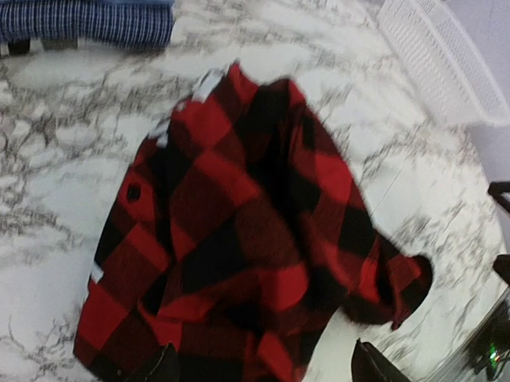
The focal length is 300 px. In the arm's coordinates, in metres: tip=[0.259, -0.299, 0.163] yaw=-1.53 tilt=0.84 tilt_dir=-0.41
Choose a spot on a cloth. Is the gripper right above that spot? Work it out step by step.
Cloth: pixel (238, 237)
Spot straight below the gripper: (208, 335)
Offset right in the image ≈ 0.007 m
Offset up in the image ≈ 0.054 m
Image right, in the arm's axes = (cos(yaw), sin(yaw)) = (cos(-1.53), sin(-1.53)) = (0.041, -0.999)
Image up, in the arm's axes = (-sin(yaw), cos(yaw)) = (0.999, 0.041)
Move = offset right · image right + offset up · image up = 0.007 · (0.041, -0.999) + 0.054 · (0.999, 0.041) = (0.054, -0.005) m
New position = tip + move = (0.259, -0.299) + (0.054, -0.005) = (0.313, -0.304) m
Length of the move = √(0.054² + (-0.005)²) = 0.054 m
Lined up (within 0.02 m)? 0.054 ≥ 0.02, so no
